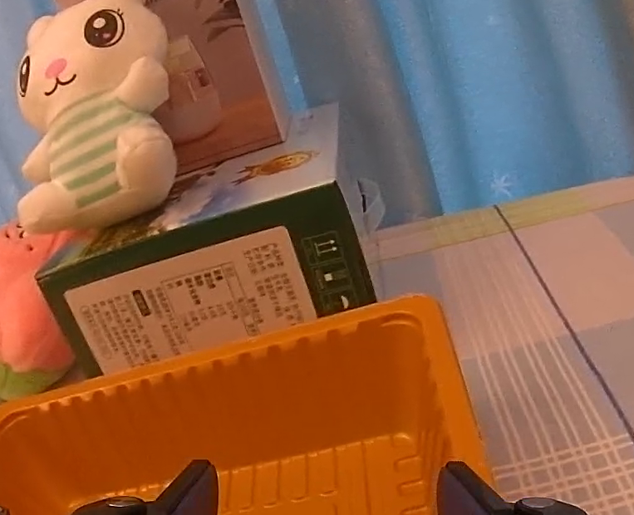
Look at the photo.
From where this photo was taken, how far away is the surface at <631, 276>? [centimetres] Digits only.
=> 39.2
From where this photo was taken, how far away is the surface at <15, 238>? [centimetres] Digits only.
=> 49.5
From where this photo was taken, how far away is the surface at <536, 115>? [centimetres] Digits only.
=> 63.4
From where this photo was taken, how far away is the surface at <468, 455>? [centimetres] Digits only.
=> 20.9
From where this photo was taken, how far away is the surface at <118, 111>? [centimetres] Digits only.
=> 36.7
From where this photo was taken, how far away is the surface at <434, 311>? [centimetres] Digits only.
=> 28.6
